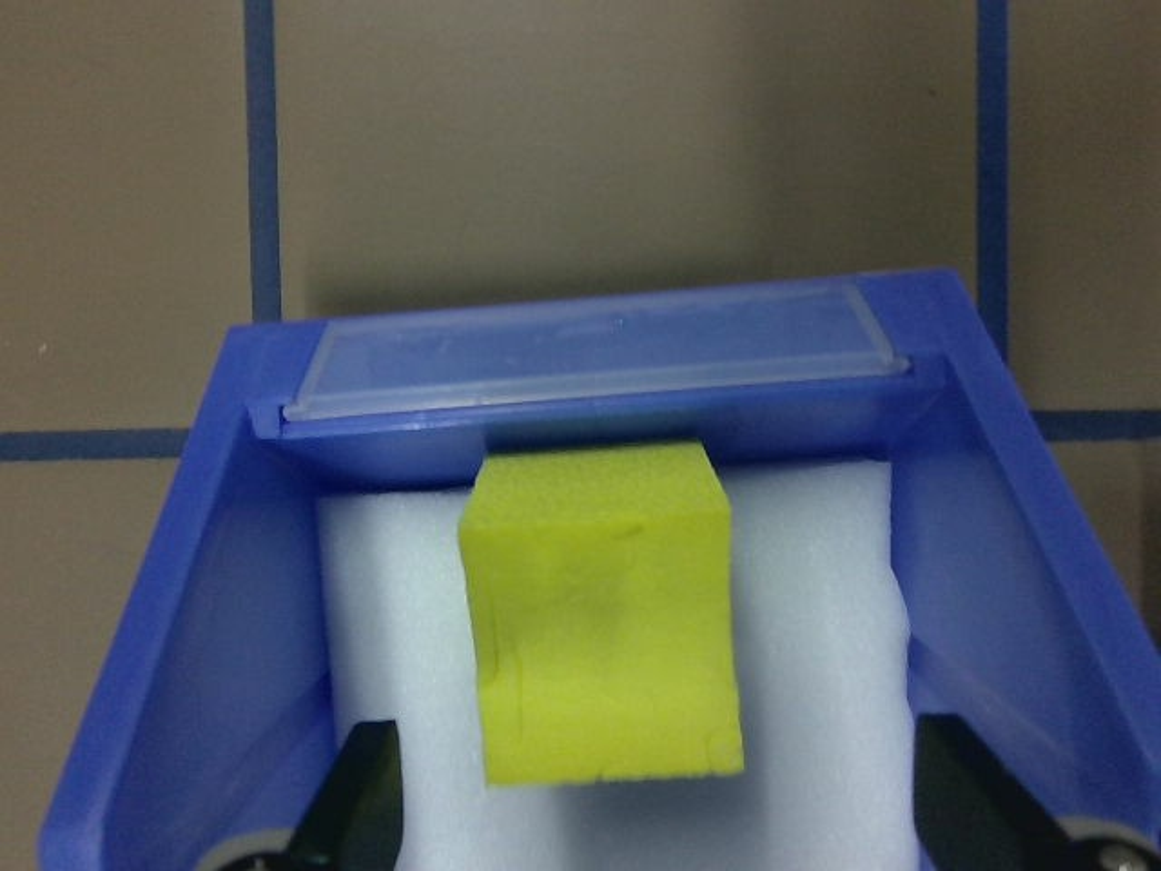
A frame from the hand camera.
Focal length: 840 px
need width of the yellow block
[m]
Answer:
0.059 m
